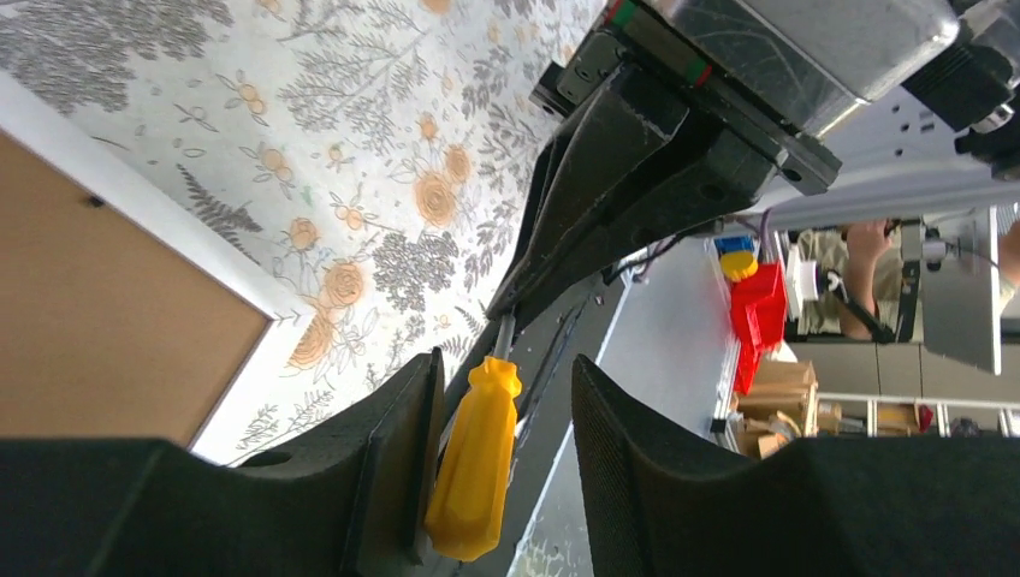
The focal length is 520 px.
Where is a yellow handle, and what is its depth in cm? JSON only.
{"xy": [469, 498], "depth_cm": 12.3}
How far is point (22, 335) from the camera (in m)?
0.187
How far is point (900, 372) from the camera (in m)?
3.869
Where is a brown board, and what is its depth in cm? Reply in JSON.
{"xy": [129, 341], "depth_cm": 21.3}
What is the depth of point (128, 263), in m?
0.214
